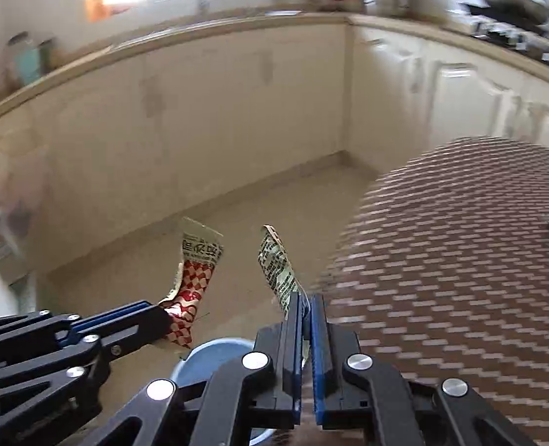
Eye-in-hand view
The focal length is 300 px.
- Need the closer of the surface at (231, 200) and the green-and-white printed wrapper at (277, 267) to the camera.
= green-and-white printed wrapper at (277, 267)
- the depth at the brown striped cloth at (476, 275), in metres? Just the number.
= 0.163
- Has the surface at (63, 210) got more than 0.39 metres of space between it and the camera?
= Yes
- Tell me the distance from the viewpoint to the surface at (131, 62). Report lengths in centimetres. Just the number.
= 81.9
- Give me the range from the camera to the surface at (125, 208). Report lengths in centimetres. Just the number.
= 111.0
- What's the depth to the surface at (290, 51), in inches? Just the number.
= 42.2
